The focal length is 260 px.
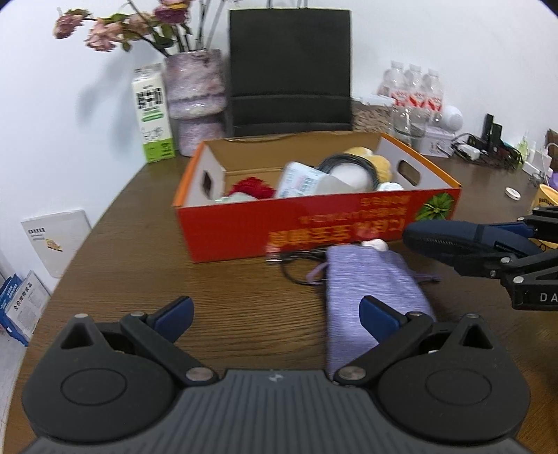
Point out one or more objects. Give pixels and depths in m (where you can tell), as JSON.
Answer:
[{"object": "box", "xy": [314, 223], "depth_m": 0.260}, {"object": "paper bag", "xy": [289, 70], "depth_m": 0.463}, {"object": "carton", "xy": [153, 115], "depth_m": 0.502}, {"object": "cable", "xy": [295, 255]}, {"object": "table", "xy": [139, 279], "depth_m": 0.259}, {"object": "pouch", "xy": [366, 290]}]

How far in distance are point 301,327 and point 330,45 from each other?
0.520 meters

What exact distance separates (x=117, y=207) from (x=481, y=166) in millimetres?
860

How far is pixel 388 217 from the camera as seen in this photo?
0.881ft

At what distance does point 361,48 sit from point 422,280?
597 mm

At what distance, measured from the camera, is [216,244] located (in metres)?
0.262

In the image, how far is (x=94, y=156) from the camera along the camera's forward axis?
0.627 meters

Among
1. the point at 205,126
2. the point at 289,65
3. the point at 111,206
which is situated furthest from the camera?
the point at 205,126

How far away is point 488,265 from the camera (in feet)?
0.464

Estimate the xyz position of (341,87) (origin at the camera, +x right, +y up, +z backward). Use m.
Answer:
(0.137, 0.311, -0.481)

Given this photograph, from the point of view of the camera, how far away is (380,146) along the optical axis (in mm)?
449

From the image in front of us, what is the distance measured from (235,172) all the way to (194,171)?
14.7 centimetres

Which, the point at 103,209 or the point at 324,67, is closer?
the point at 324,67

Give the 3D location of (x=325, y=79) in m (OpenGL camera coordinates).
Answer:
(0.102, 0.325, -0.472)

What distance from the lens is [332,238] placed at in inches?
10.87

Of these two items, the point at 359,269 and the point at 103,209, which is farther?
the point at 103,209

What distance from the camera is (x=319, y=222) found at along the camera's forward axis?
260 mm

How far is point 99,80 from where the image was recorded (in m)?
0.499
